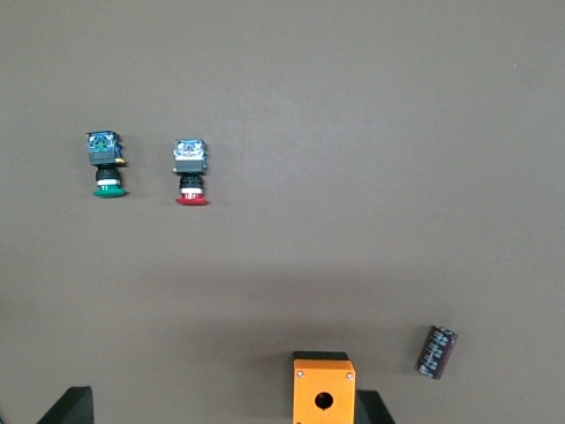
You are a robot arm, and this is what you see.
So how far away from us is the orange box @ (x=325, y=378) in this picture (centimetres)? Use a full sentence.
The orange box @ (x=325, y=378) appears at a camera distance of 53.1 centimetres.
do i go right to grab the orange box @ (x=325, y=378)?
Yes
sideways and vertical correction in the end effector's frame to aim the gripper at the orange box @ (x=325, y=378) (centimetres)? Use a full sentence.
To line the gripper up with the orange box @ (x=325, y=378) in its own frame, it should move 9.5 centimetres to the right and 14.8 centimetres down.
